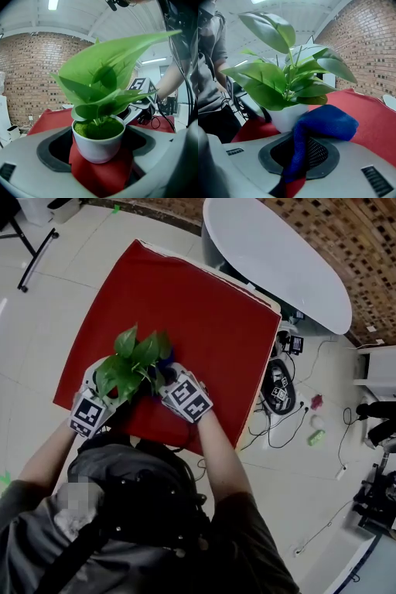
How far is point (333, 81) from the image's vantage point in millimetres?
1705

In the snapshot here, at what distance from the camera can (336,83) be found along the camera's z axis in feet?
5.96

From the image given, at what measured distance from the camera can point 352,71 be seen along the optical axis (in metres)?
1.08

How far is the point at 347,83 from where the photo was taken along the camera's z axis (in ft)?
4.41

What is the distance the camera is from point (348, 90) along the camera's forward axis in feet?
1.21

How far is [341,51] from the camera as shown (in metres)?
1.20

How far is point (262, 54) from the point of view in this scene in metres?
3.92

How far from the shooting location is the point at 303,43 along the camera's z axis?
365.0 centimetres
